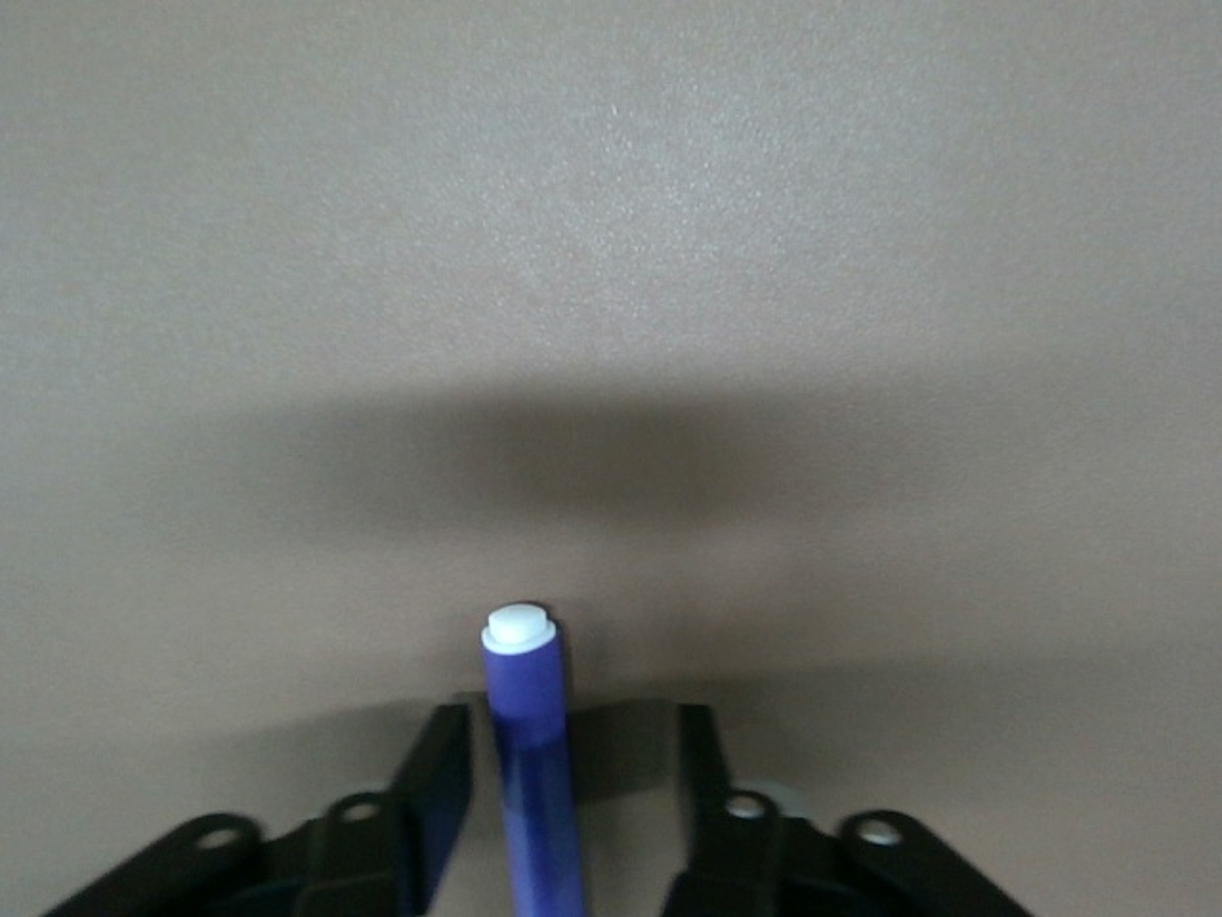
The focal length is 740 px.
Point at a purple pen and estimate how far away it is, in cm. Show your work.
Position in the image: (524, 663)
Edges: (501, 765), (568, 758)
Size in the image = √((568 − 501)² + (765 − 758)²) = 67 px
Actual size ≈ 1.3 cm
Depth = focal length × actual size ÷ size in the image = 740 × 1.3 ÷ 67 = 14.4 cm
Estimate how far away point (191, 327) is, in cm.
14.0
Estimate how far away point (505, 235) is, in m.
0.136
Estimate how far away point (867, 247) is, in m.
0.135
